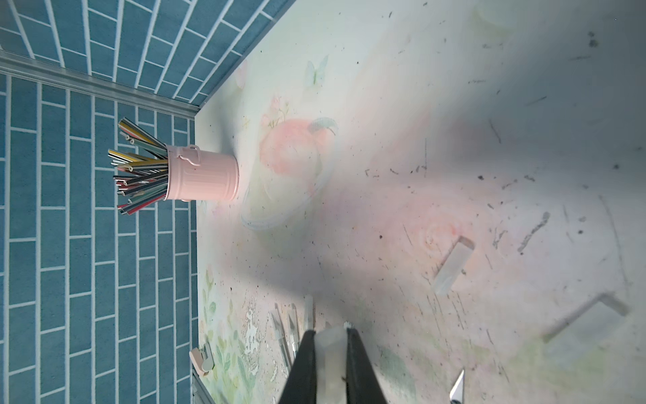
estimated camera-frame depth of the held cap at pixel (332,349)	8 cm
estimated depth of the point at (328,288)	28 cm
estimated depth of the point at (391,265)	22 cm
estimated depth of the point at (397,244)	21 cm
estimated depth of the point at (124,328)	58 cm
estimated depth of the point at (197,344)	69 cm
